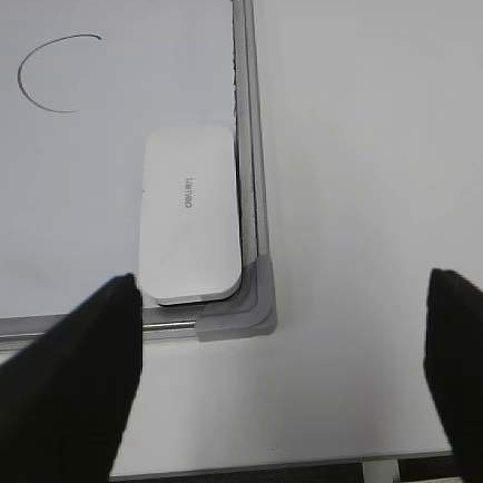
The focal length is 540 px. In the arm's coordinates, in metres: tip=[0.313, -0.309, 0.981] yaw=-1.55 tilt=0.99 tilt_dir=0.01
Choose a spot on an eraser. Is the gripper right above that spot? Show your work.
Eraser: pixel (190, 215)
Spot straight below the gripper: (270, 446)
Gap right in the picture ≈ -0.049 m
Gap up in the picture ≈ 0.127 m
Picture right, in the arm's axes = (cos(yaw), sin(yaw)) = (cos(-1.55), sin(-1.55)) = (0.021, -1.000)
Picture up, in the arm's axes = (-sin(yaw), cos(yaw)) = (1.000, 0.021)
Move = gap right × picture right + gap up × picture up = -0.049 × (0.021, -1.000) + 0.127 × (1.000, 0.021) = (0.126, 0.052) m
New position = tip + move = (0.313, -0.309) + (0.126, 0.052) = (0.439, -0.257) m
Distance to move = √(0.126² + 0.052²) = 0.136 m
Lined up (within 0.02 m)? 0.136 ≥ 0.02, so no
